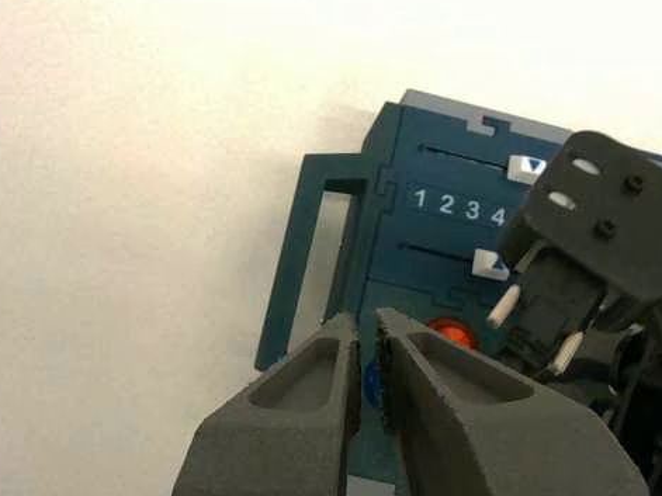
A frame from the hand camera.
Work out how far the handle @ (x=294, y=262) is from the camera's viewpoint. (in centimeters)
32.1 centimeters
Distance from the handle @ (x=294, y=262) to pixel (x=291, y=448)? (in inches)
9.7 inches
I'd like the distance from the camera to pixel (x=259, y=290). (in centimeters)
40.2 centimeters
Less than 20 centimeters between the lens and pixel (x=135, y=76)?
nope
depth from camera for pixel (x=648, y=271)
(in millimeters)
164 millimeters
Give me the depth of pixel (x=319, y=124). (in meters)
0.418 meters
